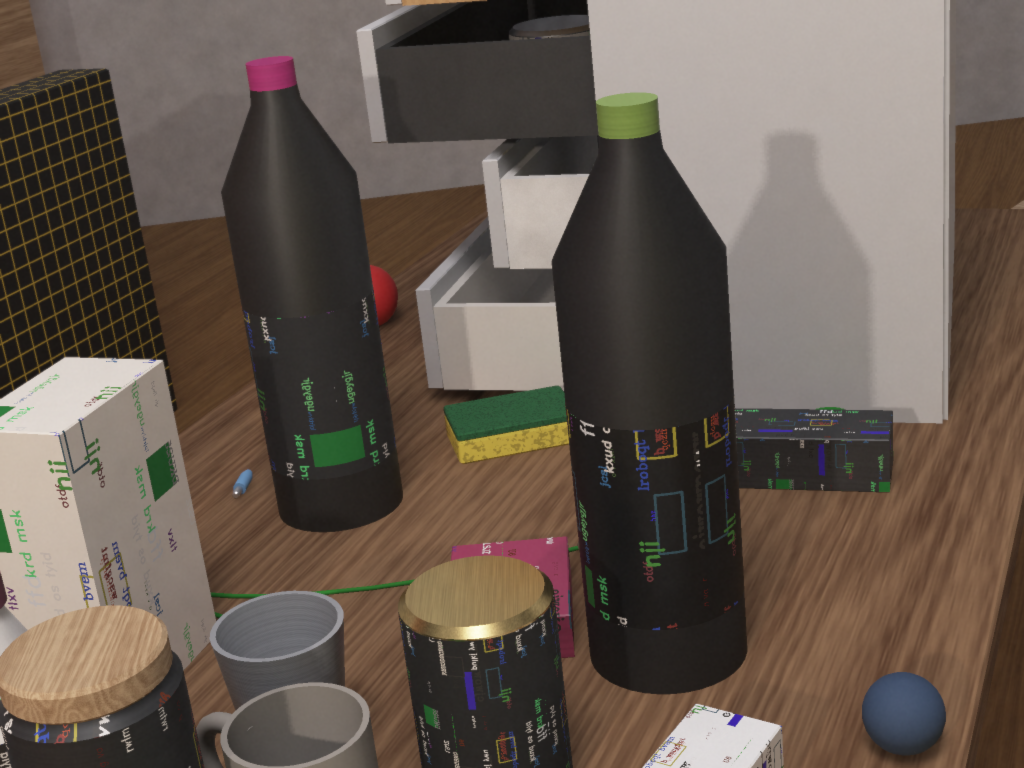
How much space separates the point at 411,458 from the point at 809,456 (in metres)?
0.299

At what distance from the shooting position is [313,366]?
3.219 feet

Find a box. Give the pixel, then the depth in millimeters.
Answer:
[100, 500], 797 millimeters

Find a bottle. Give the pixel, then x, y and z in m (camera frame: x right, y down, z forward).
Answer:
(309, 312), at (-0.129, -0.046, 0.968)

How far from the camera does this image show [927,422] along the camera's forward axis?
3.570 feet

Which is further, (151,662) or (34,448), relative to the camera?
(34,448)

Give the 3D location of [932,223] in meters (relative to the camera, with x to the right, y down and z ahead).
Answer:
(0.287, -0.109, 1.031)

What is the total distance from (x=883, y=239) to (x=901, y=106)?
0.305 feet

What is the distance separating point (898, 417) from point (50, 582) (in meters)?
0.604

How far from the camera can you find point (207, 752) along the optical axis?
72.3 centimetres

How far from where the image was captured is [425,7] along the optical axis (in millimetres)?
1215

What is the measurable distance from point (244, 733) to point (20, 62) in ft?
10.754

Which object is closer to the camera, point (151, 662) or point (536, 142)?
point (151, 662)

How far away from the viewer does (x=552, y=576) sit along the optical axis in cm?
88.2

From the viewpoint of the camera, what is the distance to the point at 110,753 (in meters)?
0.598

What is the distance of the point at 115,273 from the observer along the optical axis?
2.819 m

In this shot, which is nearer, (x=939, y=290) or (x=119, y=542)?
(x=119, y=542)

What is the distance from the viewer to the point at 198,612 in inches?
35.18

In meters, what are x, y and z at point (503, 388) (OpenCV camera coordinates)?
(-0.007, 0.004, 1.195)
